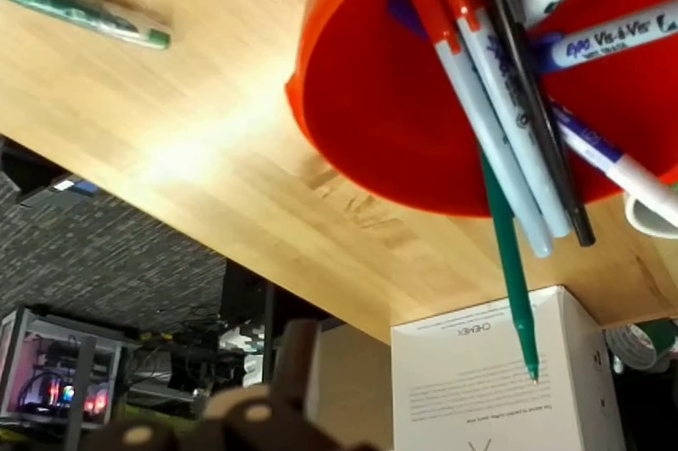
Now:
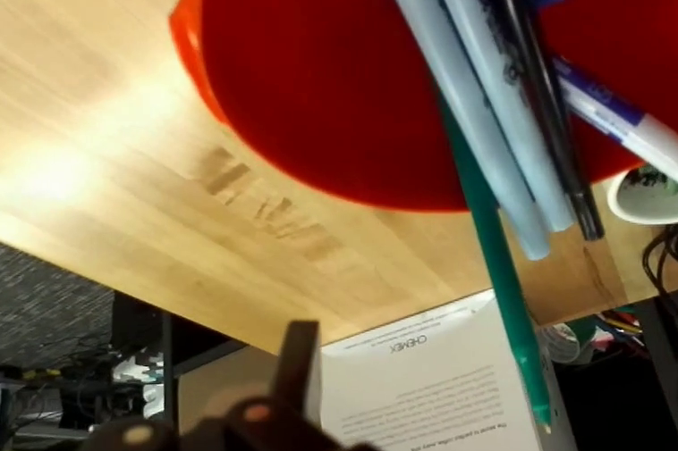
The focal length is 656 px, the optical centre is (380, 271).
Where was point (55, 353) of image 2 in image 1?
[169, 319]
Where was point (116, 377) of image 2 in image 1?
[222, 345]
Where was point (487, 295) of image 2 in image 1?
[545, 291]
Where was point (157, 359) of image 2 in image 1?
[259, 331]
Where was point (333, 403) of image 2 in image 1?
[403, 375]
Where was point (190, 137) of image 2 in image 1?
[298, 145]
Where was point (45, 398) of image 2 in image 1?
[157, 359]
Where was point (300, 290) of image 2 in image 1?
[381, 274]
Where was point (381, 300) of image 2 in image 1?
[451, 288]
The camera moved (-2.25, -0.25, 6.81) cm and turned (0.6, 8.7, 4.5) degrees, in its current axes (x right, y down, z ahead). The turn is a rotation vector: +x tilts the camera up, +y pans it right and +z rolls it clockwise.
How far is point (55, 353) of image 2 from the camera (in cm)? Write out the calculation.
Match in image 1: (169, 319)
Lens distortion: small
Corrected for the turn = (169, 319) rotated by (-0.6, -8.7, -4.5) degrees = (57, 351)
Disparity in x = 57 - 55 = 2 px, too small to triangulate
Estimated depth ≈ 307.2 cm
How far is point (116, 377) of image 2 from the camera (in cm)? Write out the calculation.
Match in image 1: (222, 345)
Lens distortion: small
Corrected for the turn = (222, 345) rotated by (-0.6, -8.7, -4.5) degrees = (119, 373)
Disparity in y = 373 - 377 = -4 px, too small to triangulate
Estimated depth ≈ 173.7 cm
